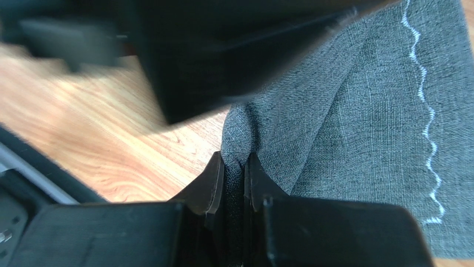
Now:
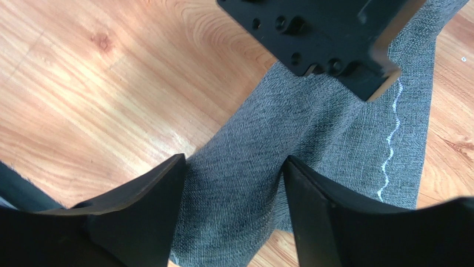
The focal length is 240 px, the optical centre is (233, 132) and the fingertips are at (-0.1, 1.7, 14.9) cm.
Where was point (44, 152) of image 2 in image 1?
[74, 146]
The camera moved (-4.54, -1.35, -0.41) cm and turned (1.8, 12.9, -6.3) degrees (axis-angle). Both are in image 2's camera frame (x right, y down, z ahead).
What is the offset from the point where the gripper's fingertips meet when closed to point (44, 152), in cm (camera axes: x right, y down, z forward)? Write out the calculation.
Same point in image 1: (74, 146)
Lens distortion: small
Without the rotation = (74, 146) rotated by (-1.8, -12.9, 6.3) degrees = (-21, 133)
Shift in x = -21 − 44 = -65 px
Pixels from centre = -21 − 233 = -254 px
Depth = (focal length × move right − pixels from centre × move ahead) / shift = (240 × (-4.54) − (-254) × (-0.41)) / (-65) = (-1089.6 − 104.14) / (-65) = -1193.74 / (-65) = 18.4 cm
Right of the camera ≈ -14.7 cm
Down from the camera ≈ 1.5 cm
From the fingertips = (right, down, depth) − fingertips = (-14.7, 1.5, 18.4) − (-0.1, 1.7, 14.9) = (-14.6, -0.2, 3.5) cm
Between the fingers? no
